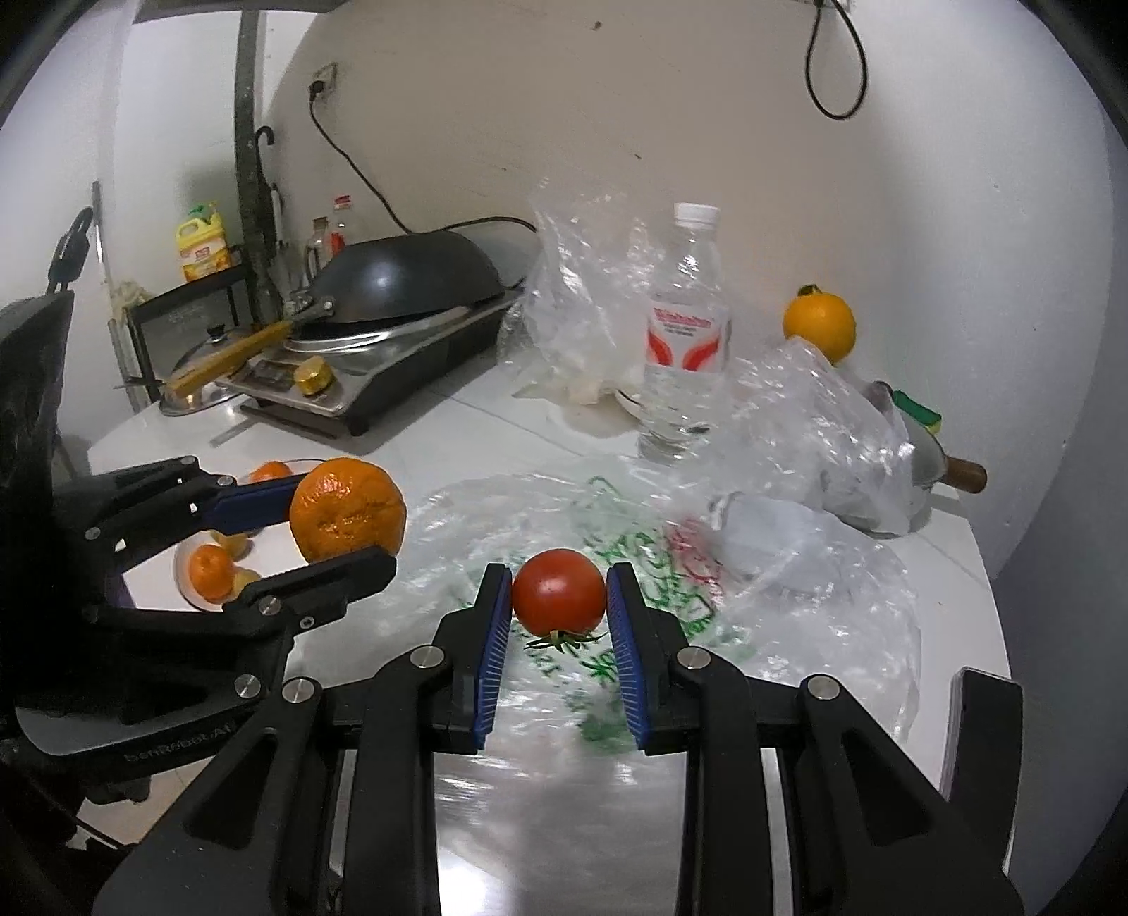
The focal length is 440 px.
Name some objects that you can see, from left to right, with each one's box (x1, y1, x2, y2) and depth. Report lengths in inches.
- metal pot lid: [159, 324, 250, 416], 23.2 in
- gas stove: [225, 292, 520, 438], 15.5 in
- metal pot lid: [283, 307, 472, 354], 18.5 in
- clear plastic bag: [288, 459, 920, 916], 6.2 in
- orange fruit: [289, 457, 407, 562], 5.2 in
- clear plastic bottle: [329, 194, 364, 256], 26.2 in
- clear plastic bag: [498, 181, 663, 404], 13.9 in
- clear plastic bottle: [639, 203, 731, 461], 11.0 in
- clear plastic bag: [686, 338, 914, 535], 9.1 in
- orange fruit: [783, 285, 857, 364], 16.2 in

